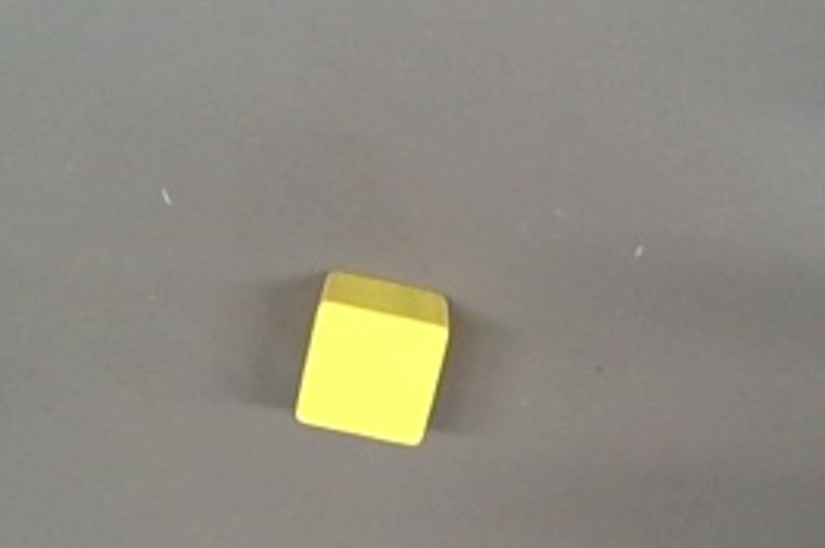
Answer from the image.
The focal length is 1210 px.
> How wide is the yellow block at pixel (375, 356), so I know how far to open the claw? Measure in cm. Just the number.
5.3
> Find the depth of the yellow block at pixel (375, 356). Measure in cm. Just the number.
45.7
